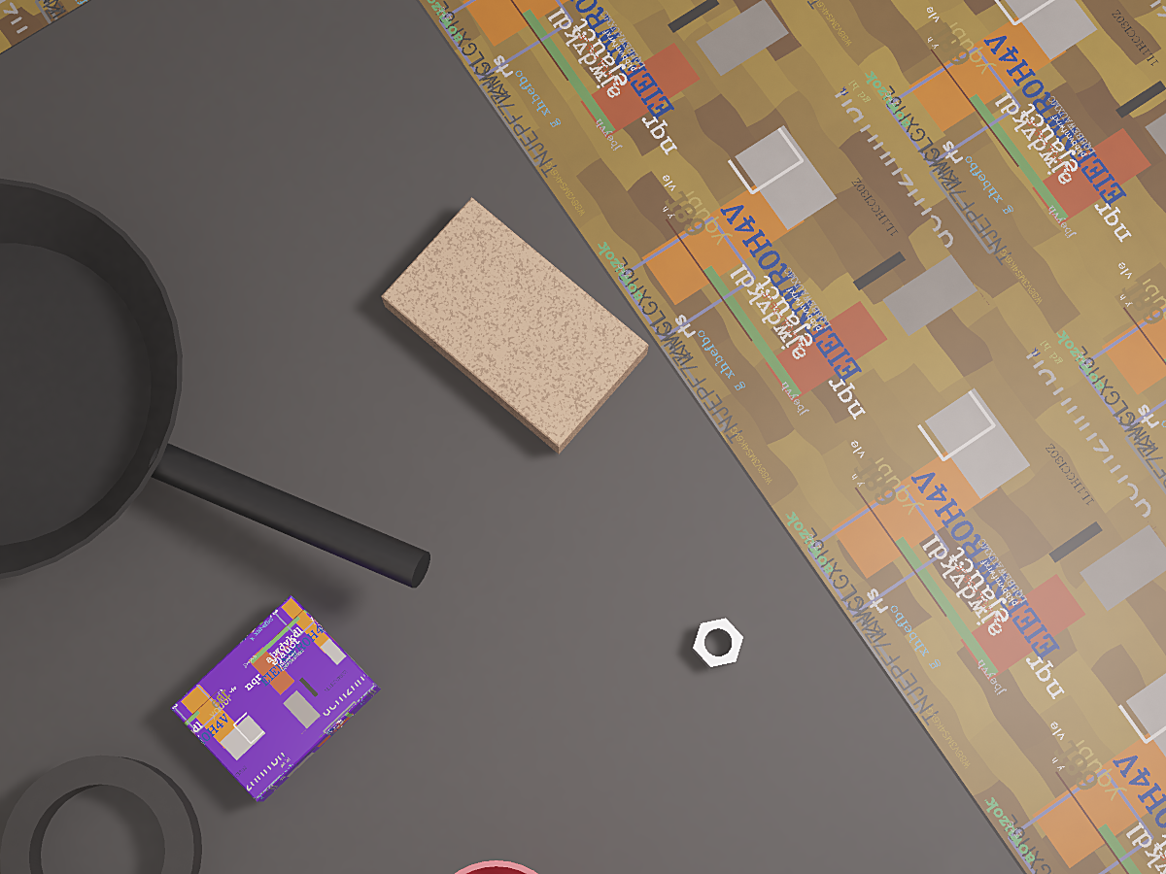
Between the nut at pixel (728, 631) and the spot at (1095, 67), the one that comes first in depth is the nut at pixel (728, 631).
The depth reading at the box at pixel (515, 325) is 110 cm.
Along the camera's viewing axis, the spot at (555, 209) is 114 cm out.
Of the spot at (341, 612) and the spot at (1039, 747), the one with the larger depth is the spot at (1039, 747).
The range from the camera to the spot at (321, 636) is 107 cm.
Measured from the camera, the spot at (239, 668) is 106 cm away.
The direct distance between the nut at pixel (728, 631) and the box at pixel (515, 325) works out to 22 cm.
